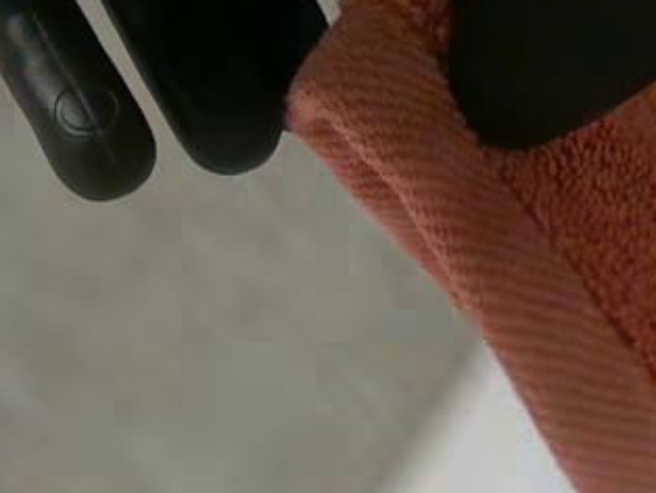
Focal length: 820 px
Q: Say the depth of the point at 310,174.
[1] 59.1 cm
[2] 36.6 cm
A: [1]
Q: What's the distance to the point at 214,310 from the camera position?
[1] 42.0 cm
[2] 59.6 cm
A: [2]
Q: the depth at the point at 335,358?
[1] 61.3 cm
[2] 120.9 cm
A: [1]
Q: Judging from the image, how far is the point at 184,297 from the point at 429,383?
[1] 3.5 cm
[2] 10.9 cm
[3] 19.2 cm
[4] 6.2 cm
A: [3]
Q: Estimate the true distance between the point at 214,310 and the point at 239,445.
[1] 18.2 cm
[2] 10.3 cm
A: [2]
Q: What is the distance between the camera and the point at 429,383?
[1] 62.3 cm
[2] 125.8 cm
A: [1]
